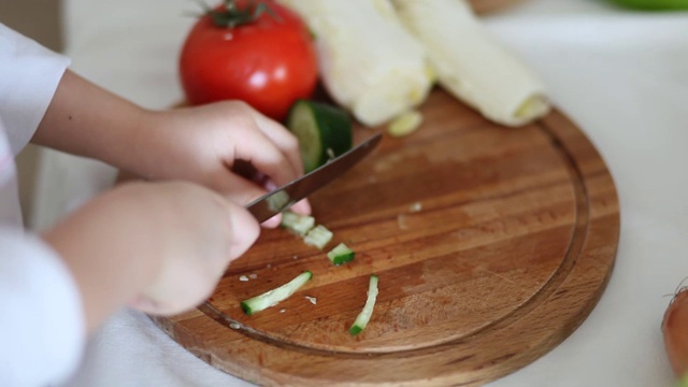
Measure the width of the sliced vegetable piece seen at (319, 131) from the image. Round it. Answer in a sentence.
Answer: The estimated width of the sliced vegetable piece seen at (319, 131) is 4 cm.
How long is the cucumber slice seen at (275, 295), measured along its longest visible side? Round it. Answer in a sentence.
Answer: At its longest, the cucumber slice seen at (275, 295) measures roughly 4 cm.
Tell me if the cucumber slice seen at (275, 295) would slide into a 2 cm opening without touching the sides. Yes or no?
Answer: yes
